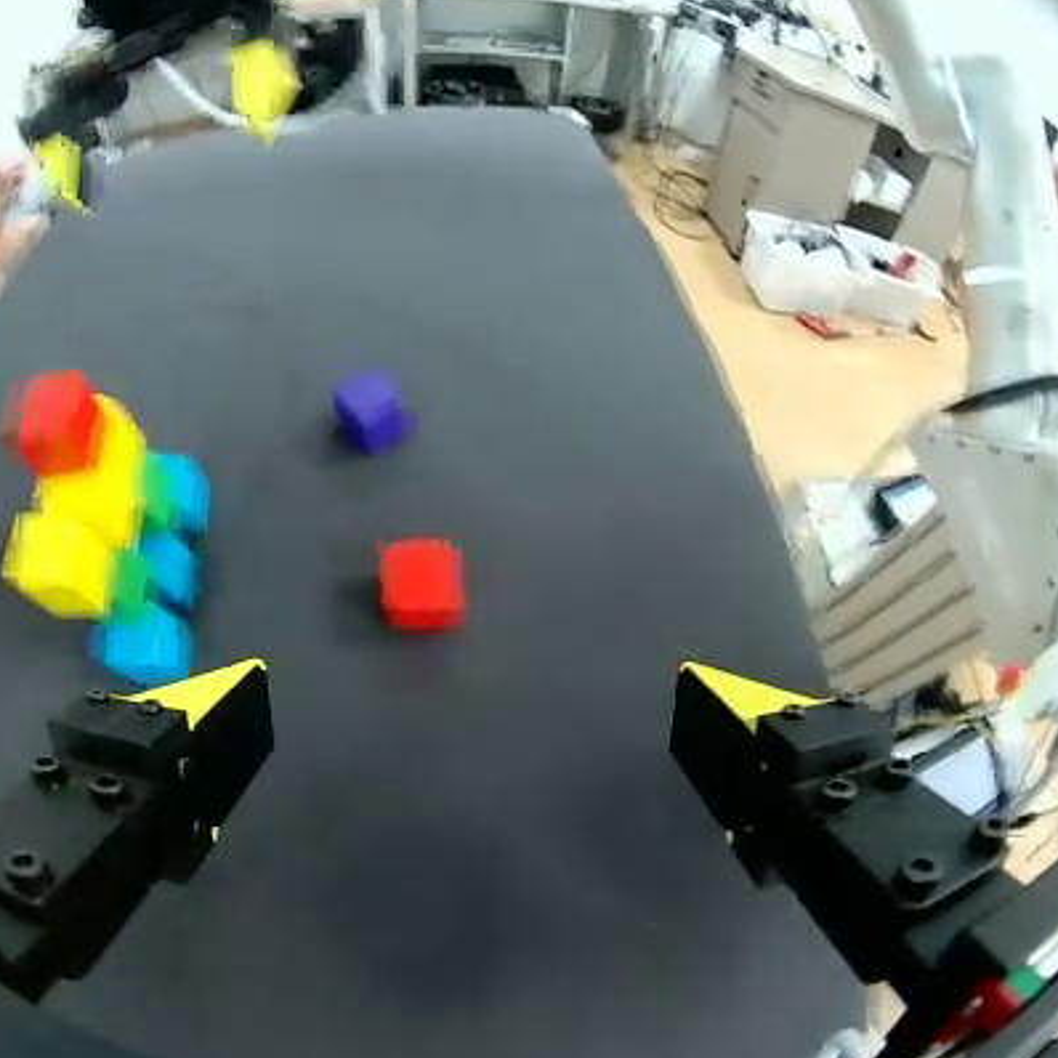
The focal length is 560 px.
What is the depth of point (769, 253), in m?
1.529
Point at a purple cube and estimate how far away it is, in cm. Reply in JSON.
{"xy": [376, 421], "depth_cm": 29.7}
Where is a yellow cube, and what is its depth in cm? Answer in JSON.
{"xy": [57, 562], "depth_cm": 17.6}
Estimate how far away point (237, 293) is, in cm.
40.1
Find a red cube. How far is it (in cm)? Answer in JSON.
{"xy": [423, 588], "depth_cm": 24.3}
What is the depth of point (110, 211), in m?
0.497
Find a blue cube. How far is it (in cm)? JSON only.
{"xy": [144, 647], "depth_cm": 21.6}
